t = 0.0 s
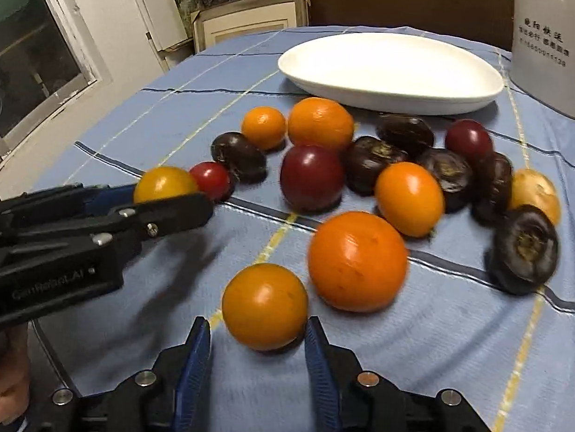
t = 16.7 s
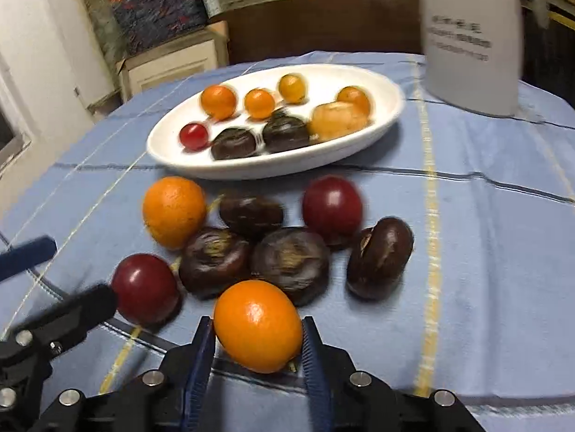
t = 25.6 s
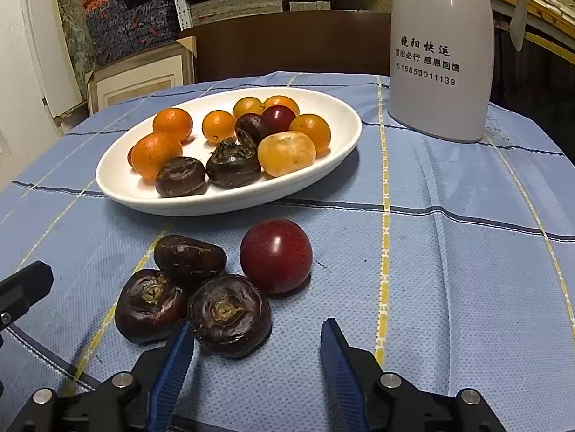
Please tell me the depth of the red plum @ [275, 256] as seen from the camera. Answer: 14.0 centimeters from the camera.
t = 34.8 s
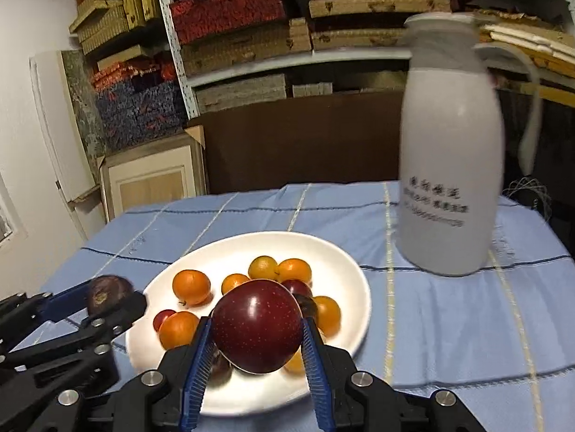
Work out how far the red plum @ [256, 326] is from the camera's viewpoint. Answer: It's 10.8 centimeters away.
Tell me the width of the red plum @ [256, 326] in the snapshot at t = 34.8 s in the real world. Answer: Looks like 3.9 centimeters.
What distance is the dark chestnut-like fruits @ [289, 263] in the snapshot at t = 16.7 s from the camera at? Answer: About 14.0 centimeters.
